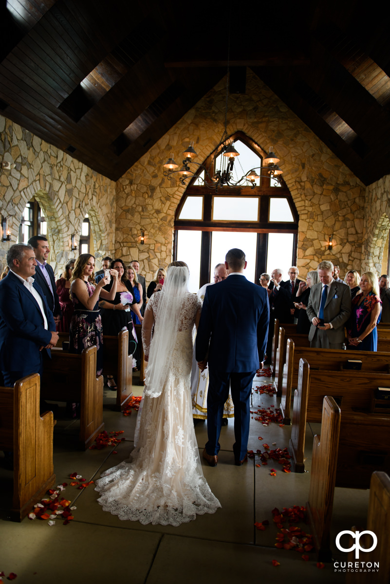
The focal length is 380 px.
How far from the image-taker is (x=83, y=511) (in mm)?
2307

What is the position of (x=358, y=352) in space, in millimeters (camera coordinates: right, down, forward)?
(1405, 522, 3297)

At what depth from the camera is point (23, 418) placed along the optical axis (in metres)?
2.20

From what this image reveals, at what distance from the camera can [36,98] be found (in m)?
5.74

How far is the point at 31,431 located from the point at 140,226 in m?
8.45

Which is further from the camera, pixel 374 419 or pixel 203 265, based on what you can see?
pixel 203 265

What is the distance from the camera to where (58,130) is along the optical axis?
6.86 m

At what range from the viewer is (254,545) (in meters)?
2.08

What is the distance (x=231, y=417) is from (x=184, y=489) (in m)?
1.40

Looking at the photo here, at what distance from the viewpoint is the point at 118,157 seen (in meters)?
9.20

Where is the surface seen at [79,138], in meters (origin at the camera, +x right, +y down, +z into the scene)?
(-2.25, -2.99, 7.46)

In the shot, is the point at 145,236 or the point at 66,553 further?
the point at 145,236

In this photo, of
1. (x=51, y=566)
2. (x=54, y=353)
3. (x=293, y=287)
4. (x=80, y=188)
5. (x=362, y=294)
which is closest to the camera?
(x=51, y=566)

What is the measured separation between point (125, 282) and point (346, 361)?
2.79 meters

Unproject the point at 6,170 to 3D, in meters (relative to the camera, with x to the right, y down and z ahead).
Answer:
(-2.81, -1.82, 5.71)

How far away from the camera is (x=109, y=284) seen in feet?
15.4

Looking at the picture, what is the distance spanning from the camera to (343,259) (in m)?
9.68

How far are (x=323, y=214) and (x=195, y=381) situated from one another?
741cm

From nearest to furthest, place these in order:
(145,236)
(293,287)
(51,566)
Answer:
(51,566) → (293,287) → (145,236)

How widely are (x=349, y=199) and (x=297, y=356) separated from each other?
7.18 metres

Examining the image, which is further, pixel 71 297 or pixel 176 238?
pixel 176 238

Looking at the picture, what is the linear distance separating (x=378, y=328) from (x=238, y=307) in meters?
3.75

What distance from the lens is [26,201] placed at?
6379 millimetres
